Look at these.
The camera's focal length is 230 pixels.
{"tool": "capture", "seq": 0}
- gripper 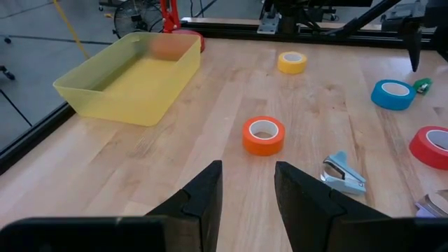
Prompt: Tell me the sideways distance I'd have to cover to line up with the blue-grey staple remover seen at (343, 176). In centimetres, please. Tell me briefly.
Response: From here, 13.4cm right.

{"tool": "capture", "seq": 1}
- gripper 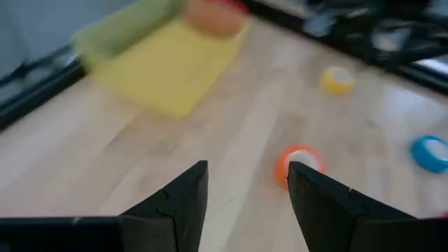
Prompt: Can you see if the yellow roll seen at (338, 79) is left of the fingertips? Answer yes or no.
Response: No

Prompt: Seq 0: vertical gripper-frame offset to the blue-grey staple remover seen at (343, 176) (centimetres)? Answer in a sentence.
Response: You need 9.4cm down.

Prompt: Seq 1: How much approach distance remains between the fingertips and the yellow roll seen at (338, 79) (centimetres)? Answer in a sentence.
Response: I'd say 35.3cm.

